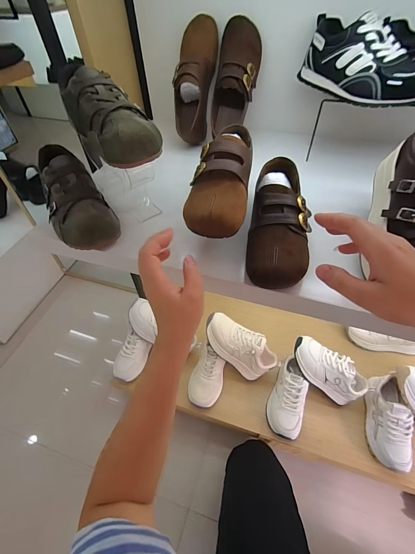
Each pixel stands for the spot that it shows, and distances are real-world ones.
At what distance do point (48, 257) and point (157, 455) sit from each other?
3.586 ft

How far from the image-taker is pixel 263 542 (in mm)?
566

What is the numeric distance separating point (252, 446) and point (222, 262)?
582 millimetres

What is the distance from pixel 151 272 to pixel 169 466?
742 mm

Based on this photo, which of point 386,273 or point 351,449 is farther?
point 351,449

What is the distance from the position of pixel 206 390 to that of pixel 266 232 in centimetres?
55.4

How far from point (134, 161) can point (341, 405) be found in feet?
2.664

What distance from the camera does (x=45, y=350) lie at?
135.0 cm

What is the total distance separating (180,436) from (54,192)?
76.6 cm

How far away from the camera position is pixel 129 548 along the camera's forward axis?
0.243m

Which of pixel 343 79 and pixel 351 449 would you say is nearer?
pixel 343 79

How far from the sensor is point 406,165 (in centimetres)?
35.2

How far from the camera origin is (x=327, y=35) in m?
0.489

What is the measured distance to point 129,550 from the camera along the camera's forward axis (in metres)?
0.242

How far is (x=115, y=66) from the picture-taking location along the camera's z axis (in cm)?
63.1

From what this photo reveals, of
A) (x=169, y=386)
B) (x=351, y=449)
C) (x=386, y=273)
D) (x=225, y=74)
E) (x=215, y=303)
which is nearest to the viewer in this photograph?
(x=386, y=273)

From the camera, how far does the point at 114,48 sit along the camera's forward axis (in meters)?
0.619

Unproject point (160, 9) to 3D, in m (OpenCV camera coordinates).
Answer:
(-0.108, -0.614, 0.638)

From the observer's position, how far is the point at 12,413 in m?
1.197

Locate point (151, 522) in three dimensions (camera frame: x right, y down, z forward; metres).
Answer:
(-0.065, 0.283, 0.321)

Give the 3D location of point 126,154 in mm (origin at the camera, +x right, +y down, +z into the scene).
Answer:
(-106, -161, 366)

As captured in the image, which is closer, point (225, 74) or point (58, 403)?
point (225, 74)

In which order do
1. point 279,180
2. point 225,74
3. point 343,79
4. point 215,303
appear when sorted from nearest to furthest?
point 279,180, point 343,79, point 225,74, point 215,303
